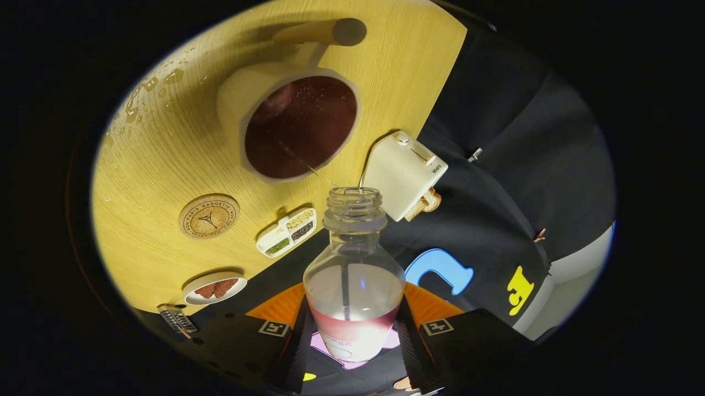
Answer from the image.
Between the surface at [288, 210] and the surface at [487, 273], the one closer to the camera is the surface at [288, 210].
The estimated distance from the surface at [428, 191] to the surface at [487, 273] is 25.9 inches.
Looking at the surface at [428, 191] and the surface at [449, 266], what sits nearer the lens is the surface at [428, 191].
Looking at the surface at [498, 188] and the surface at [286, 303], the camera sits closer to the surface at [286, 303].
